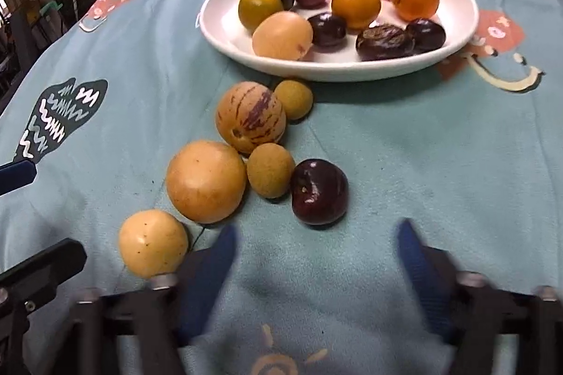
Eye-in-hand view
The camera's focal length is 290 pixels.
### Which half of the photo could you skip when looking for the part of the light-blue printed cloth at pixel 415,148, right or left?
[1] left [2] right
[1] left

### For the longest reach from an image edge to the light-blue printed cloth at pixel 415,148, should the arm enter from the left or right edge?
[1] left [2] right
[1] left

